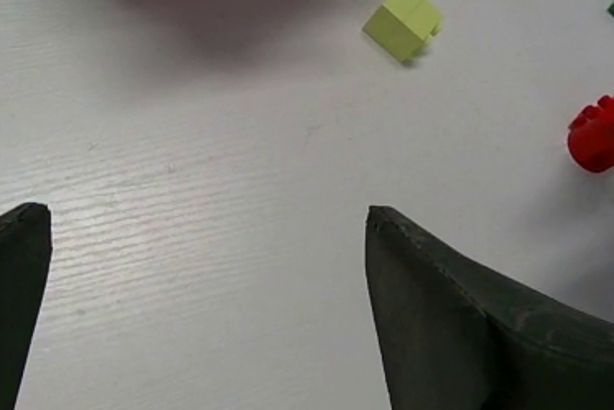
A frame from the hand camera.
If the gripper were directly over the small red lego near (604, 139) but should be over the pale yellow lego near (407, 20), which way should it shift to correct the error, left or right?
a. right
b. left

b

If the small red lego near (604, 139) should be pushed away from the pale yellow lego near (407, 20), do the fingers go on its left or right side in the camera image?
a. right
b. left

b

